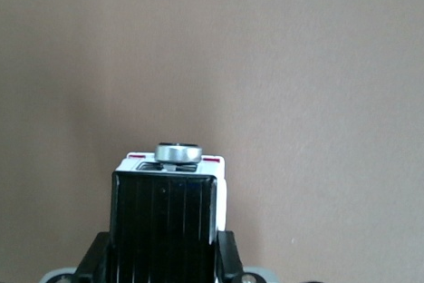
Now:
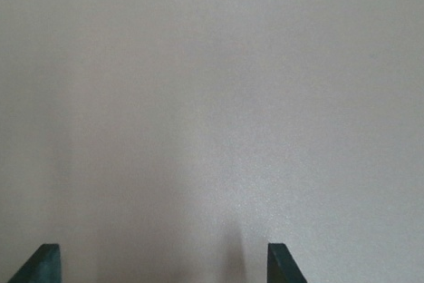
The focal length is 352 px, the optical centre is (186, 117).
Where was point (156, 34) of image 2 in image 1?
out of view
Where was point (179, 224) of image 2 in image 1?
out of view
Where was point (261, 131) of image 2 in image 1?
out of view
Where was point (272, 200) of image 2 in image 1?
out of view
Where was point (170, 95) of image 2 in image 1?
out of view
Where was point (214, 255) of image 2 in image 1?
out of view
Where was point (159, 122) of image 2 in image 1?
out of view
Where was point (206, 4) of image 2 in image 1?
out of view
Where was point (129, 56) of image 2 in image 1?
out of view
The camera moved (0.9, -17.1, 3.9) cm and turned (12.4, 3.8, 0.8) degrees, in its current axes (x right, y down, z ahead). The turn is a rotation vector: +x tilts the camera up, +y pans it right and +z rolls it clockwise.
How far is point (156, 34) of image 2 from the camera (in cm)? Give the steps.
Same point in image 1: out of view, so can't triangulate
Depth ≈ 22.1 cm
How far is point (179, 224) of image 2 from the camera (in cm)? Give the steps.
Same point in image 1: out of view, so can't triangulate
Depth ≈ 19.1 cm
